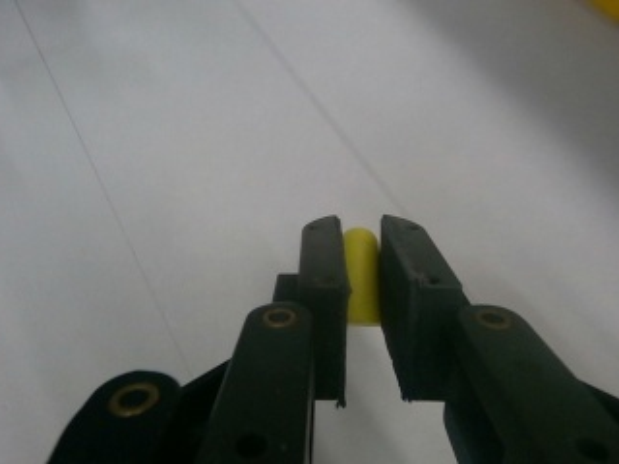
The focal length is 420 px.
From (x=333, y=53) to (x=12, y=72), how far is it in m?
0.148

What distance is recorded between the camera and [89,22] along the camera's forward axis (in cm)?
20.6

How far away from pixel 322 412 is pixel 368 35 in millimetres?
160

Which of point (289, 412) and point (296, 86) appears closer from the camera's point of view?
point (289, 412)

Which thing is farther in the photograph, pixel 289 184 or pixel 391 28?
pixel 391 28

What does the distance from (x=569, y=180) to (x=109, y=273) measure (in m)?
0.174

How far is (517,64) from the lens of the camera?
0.179 meters

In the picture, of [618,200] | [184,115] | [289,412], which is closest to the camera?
[289,412]

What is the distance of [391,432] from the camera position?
0.127m

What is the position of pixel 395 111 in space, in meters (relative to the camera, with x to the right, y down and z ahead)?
(0.036, -0.050, 0.174)

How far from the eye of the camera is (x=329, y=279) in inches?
3.08

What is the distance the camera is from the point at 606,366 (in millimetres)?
129

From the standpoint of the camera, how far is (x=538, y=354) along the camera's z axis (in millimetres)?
60

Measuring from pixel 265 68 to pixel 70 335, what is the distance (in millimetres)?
132

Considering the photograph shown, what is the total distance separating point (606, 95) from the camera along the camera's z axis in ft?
0.556

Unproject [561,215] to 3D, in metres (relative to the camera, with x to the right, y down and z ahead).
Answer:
(0.092, -0.006, 0.150)

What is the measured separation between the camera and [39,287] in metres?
0.154

